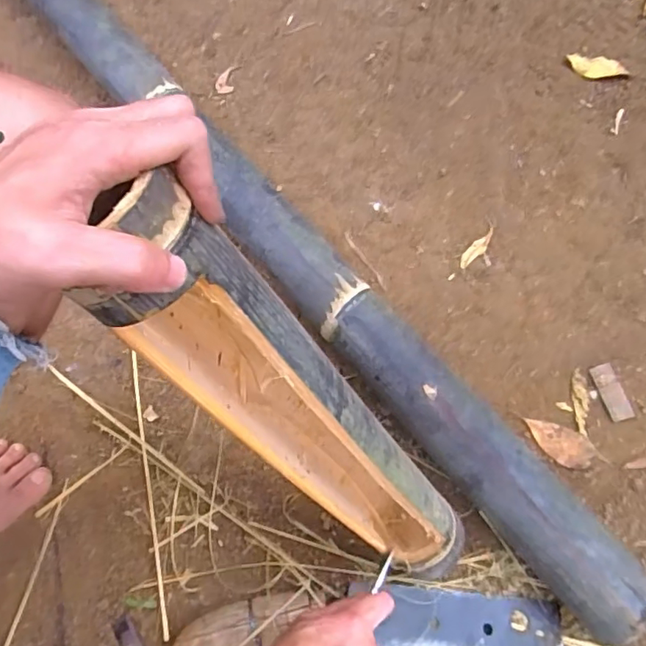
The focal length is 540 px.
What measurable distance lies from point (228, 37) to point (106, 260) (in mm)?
782

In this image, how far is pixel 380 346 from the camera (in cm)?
59.8

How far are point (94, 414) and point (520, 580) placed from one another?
0.49m

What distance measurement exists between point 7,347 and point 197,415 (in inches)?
12.47

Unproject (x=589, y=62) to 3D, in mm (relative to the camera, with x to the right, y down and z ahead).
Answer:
(406, -401, 848)

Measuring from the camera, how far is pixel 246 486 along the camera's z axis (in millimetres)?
613

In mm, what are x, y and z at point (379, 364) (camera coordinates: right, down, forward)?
(59, 43, 600)

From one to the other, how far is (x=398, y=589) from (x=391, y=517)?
0.256 feet

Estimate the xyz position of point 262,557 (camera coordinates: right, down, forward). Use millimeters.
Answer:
(-67, 245, 587)

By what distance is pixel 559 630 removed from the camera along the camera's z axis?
0.59m

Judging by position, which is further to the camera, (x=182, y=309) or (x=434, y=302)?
(x=434, y=302)

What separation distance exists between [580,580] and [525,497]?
82 millimetres

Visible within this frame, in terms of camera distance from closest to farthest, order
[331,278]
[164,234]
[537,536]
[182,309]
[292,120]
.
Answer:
[164,234] < [182,309] < [537,536] < [331,278] < [292,120]

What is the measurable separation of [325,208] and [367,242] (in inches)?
2.98

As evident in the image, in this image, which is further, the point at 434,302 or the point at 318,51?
the point at 318,51

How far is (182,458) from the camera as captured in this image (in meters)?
0.61

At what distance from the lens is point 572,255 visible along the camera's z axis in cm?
73.3

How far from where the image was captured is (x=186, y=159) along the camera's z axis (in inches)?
9.24

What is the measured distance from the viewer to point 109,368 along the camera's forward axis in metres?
0.65

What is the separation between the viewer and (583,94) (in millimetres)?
836

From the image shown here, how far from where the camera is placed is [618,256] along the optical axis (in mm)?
741

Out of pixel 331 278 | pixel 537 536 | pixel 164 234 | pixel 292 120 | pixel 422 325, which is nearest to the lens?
pixel 164 234
